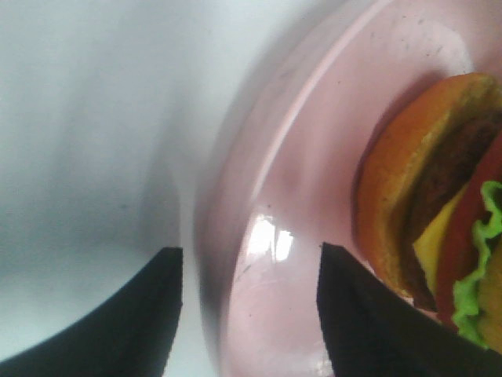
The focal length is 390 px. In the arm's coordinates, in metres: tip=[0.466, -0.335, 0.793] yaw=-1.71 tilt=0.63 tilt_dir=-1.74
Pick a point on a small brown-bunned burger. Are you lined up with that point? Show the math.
Small brown-bunned burger: at (429, 188)
Where the gripper would land if it went straight down: (204, 236)
Offset right in the picture ≈ 0.075 m
Offset up in the picture ≈ 0.014 m
Picture right, in the arm's axes = (cos(yaw), sin(yaw)) = (cos(-1.71), sin(-1.71)) = (-0.139, -0.990)
Picture up, in the arm's axes = (-sin(yaw), cos(yaw)) = (0.990, -0.139)
Move = offset right × picture right + offset up × picture up = 0.075 × (-0.139, -0.990) + 0.014 × (0.990, -0.139) = (0.003, -0.076) m
Target = tip + move = (0.466, -0.335) + (0.003, -0.076) = (0.469, -0.411) m
Length of the move = √(0.003² + (-0.076)²) = 0.076 m
Lined up (within 0.02 m)? 0.076 ≥ 0.02, so no
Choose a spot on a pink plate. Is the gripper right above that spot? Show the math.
Pink plate: at (279, 200)
Where the gripper would land if it went straight down: (204, 236)
Offset right in the picture ≈ 0.032 m
Offset up in the picture ≈ 0.007 m
Picture right, in the arm's axes = (cos(yaw), sin(yaw)) = (cos(-1.71), sin(-1.71)) = (-0.139, -0.990)
Picture up, in the arm's axes = (-sin(yaw), cos(yaw)) = (0.990, -0.139)
Move = offset right × picture right + offset up × picture up = 0.032 × (-0.139, -0.990) + 0.007 × (0.990, -0.139) = (0.002, -0.033) m
Target = tip + move = (0.466, -0.335) + (0.002, -0.033) = (0.468, -0.368) m
Length of the move = √(0.002² + (-0.033)²) = 0.033 m
Lined up (within 0.02 m)? 0.033 ≥ 0.02, so no
